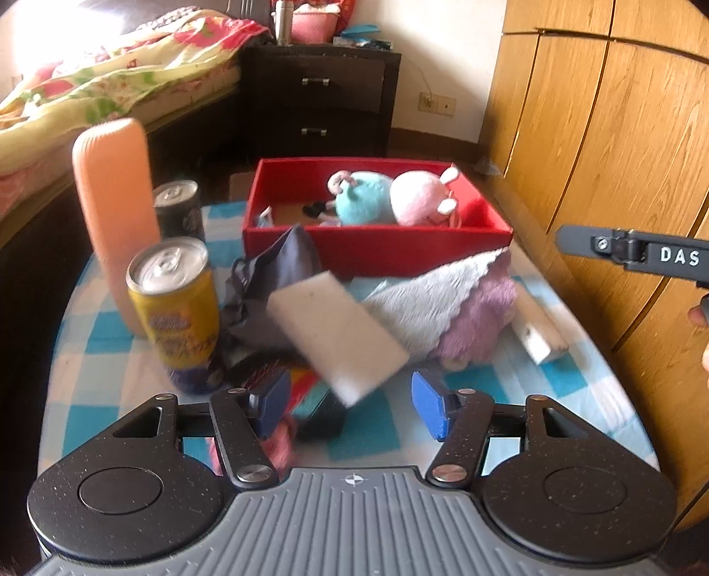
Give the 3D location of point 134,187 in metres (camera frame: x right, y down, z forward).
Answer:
(-0.152, -0.078, 0.185)

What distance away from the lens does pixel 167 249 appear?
0.606ft

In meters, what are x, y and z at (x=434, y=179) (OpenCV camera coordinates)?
(0.091, -0.135, 0.347)

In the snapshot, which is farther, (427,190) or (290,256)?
(427,190)

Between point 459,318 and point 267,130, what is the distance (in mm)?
1094

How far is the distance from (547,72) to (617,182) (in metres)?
0.50

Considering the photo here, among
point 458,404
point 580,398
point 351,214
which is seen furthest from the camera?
point 351,214

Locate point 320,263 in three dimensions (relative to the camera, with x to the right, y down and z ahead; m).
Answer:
(-0.029, -0.033, 0.297)

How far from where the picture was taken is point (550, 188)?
0.76 metres

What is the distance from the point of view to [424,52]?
1.11m

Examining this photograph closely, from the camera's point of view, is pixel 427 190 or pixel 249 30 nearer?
pixel 427 190

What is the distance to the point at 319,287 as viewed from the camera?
25.1 cm

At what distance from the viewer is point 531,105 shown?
0.82 metres

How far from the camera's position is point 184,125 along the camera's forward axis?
68.7 centimetres

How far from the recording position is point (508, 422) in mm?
86

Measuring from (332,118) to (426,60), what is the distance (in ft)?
1.91

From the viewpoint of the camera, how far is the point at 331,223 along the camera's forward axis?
1.294 ft

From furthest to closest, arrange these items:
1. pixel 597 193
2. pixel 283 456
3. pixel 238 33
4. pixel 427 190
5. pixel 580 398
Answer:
pixel 238 33 → pixel 597 193 → pixel 427 190 → pixel 580 398 → pixel 283 456

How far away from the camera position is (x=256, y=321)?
273 millimetres

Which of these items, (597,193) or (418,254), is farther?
(597,193)

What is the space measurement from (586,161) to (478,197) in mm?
471

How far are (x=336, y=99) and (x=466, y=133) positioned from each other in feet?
2.31

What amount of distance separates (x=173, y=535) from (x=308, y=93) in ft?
3.88
